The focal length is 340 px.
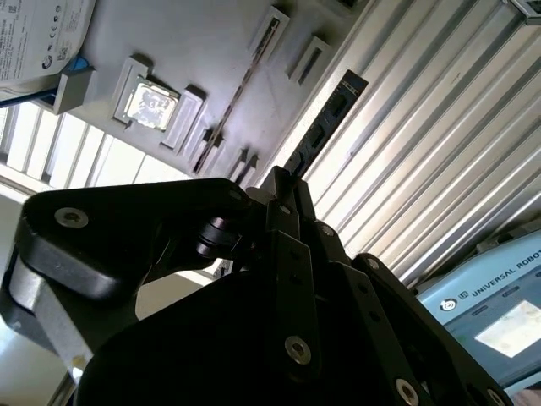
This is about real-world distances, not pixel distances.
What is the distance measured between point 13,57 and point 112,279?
199 mm

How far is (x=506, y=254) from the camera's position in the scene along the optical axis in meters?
0.310

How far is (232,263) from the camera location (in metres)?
0.108

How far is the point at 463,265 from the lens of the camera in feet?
1.063

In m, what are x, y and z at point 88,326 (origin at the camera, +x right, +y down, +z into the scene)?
(-0.035, 0.024, 0.064)

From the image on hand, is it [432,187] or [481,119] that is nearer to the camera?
[481,119]

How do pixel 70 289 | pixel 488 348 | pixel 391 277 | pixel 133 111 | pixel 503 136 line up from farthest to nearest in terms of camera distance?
pixel 488 348, pixel 503 136, pixel 133 111, pixel 391 277, pixel 70 289

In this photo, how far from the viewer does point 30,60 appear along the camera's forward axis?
8.16 inches

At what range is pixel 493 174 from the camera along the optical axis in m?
0.311

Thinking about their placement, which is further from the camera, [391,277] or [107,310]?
[391,277]

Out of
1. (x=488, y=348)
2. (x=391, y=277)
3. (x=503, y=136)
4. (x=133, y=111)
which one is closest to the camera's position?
(x=391, y=277)

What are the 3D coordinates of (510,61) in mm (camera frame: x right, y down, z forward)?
(192, -112, 263)

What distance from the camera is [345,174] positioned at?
1.025 feet

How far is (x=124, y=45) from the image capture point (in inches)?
10.16

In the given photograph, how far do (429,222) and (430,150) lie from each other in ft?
0.257

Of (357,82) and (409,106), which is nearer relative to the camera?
(357,82)

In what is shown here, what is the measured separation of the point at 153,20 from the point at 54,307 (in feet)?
0.805

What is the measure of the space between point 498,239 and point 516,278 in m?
0.040

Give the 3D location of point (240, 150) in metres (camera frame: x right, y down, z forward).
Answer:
(-0.026, -0.046, 0.299)

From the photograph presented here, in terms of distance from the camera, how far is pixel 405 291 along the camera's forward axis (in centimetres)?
10.9

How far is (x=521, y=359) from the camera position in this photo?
1.282 ft

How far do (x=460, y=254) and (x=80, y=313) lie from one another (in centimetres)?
37.9

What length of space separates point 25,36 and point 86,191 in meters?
0.177
